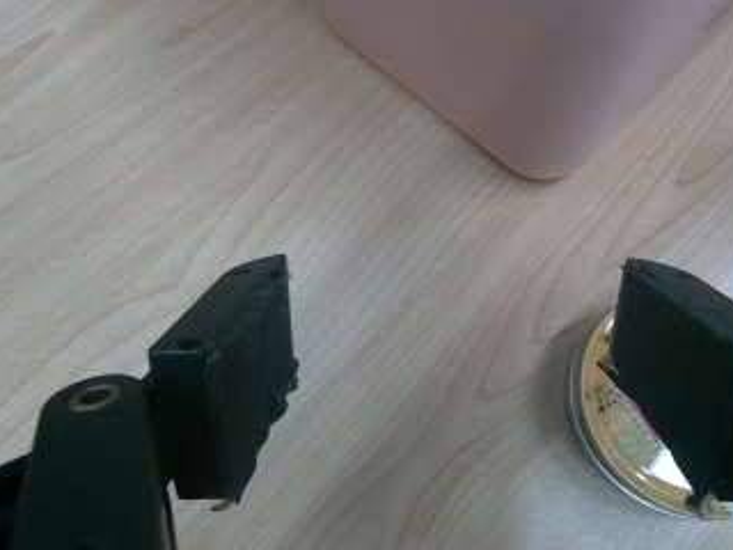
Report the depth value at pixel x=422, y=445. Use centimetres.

17.2

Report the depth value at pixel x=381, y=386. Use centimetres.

18.1

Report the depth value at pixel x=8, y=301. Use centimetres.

21.6

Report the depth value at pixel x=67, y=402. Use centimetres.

7.0

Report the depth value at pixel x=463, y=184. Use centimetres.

20.3

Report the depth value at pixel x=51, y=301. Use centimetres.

21.3

